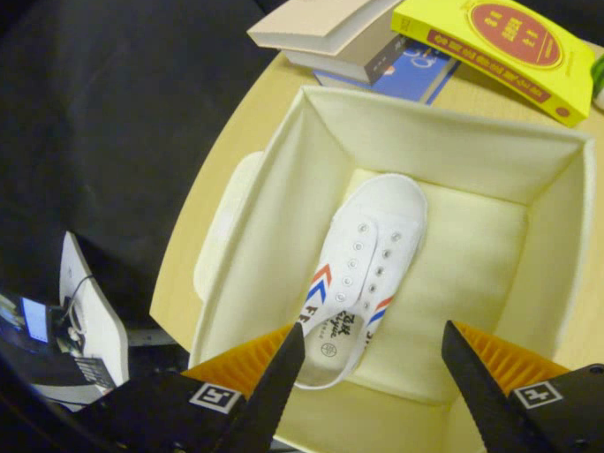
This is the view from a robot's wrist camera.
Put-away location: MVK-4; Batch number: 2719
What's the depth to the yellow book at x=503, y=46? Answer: 19.7 centimeters
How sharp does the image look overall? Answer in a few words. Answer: Slightly soft and grainy
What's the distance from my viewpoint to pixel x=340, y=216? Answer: 28.5 centimeters
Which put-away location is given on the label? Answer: The put-away location is MVK-4.
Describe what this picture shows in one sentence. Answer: A gripper with orange-padded fingers is held over a cream bin containing a white shoe, on a light wooden table with some books behind it.
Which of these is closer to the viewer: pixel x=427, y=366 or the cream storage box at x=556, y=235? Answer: The cream storage box at x=556, y=235
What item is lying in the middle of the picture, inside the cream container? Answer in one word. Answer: Shoe
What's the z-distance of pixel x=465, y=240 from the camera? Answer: 24.7 centimeters
